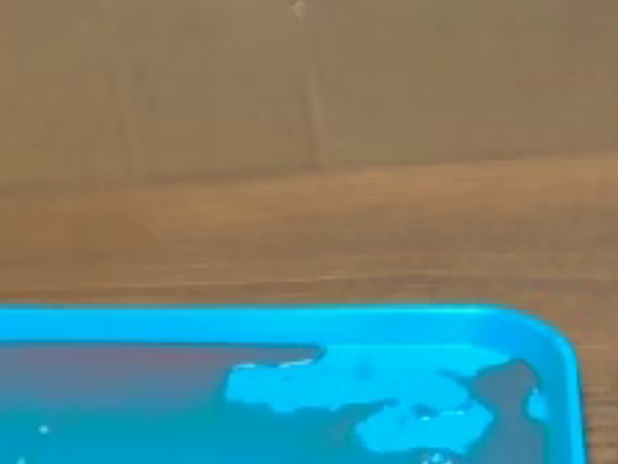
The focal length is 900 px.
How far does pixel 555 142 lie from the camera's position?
615 millimetres

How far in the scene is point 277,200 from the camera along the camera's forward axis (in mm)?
620

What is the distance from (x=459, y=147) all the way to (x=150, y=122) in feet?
0.755

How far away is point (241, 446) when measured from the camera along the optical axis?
389mm

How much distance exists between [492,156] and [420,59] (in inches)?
3.31

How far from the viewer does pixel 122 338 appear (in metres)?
0.481

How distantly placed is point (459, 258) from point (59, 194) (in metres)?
0.336

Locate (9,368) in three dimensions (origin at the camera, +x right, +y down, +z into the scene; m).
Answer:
(-0.160, 0.073, 0.470)

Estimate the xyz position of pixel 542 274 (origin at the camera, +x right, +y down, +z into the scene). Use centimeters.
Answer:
(12.3, 2.2, 48.5)

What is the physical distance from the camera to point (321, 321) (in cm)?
45.4

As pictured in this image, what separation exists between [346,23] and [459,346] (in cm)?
26.7

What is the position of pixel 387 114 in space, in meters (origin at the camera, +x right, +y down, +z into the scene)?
(0.054, -0.082, 0.631)

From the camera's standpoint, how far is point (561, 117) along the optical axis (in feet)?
1.988

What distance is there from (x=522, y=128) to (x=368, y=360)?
253 millimetres

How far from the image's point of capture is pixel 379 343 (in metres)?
0.443

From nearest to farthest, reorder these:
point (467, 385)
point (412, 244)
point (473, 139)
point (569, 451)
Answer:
point (569, 451) → point (467, 385) → point (412, 244) → point (473, 139)

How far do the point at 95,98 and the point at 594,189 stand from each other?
1.196 feet

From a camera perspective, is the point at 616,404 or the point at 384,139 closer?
the point at 616,404

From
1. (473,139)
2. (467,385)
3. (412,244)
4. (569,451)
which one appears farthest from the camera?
(473,139)

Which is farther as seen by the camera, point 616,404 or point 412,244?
point 412,244

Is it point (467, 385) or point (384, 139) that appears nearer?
point (467, 385)

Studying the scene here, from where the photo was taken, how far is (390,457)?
37.1cm

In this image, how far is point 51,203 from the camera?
0.677 meters
